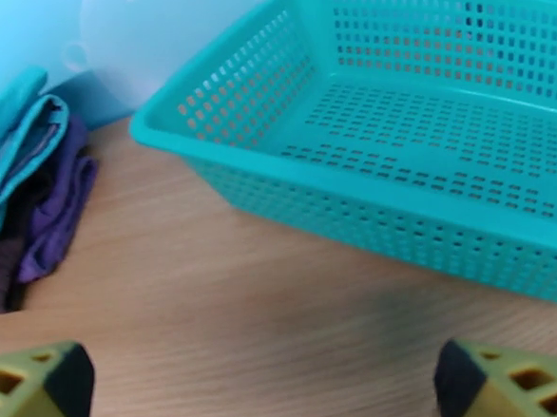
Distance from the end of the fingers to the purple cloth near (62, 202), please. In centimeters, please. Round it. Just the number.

34

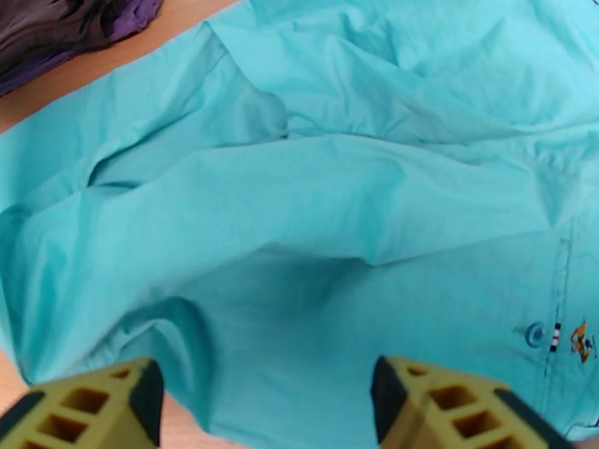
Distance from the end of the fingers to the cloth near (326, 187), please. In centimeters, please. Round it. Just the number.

12

